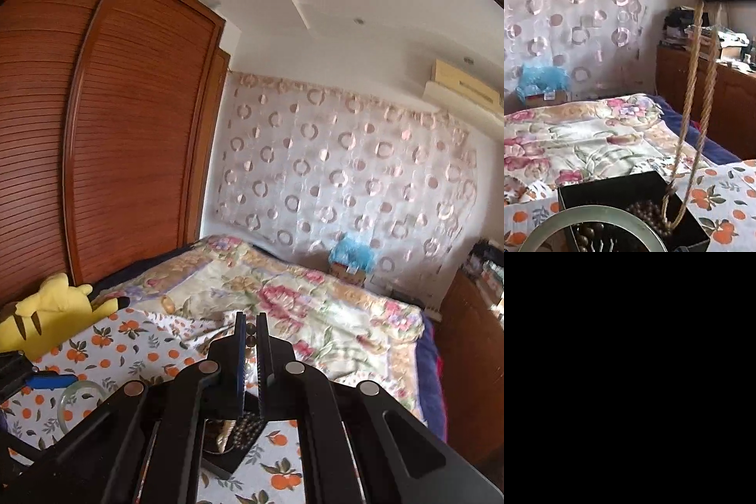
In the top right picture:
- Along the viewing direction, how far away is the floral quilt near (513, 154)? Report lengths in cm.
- 101.6 cm.
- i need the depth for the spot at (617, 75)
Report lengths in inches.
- 88.3 in.
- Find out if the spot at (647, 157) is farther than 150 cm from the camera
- No.
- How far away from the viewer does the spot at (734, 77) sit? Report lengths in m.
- 1.646 m.
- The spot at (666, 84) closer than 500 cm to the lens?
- Yes.
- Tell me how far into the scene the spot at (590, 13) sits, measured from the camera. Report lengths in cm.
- 198.3 cm.
